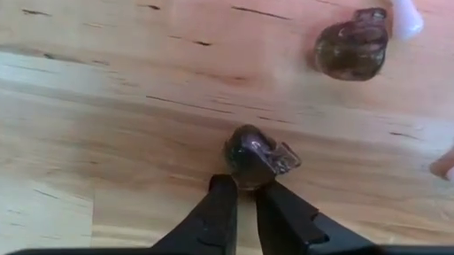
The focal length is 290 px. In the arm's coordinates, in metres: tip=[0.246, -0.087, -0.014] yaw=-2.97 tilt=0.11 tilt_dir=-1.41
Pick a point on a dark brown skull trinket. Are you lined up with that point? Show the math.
Dark brown skull trinket: pixel (257, 156)
Spot straight below the gripper: (249, 186)
Gap right in the image ≈ 0.002 m
Gap up in the image ≈ 0.014 m
Image right, in the arm's axes = (cos(yaw), sin(yaw)) = (cos(-2.97), sin(-2.97)) = (-0.985, -0.171)
Image up, in the arm's axes = (-sin(yaw), cos(yaw)) = (0.171, -0.985)
Move = gap right × image right + gap up × image up = 0.002 × (-0.985, -0.171) + 0.014 × (0.171, -0.985) = (0.000, -0.014) m
Target = tip + move = (0.246, -0.087) + (0.000, -0.014) = (0.246, -0.101) m
Length of the move = √(0.000² + (-0.014)²) = 0.014 m
Lined up (within 0.02 m)? 0.014 < 0.02, so yes
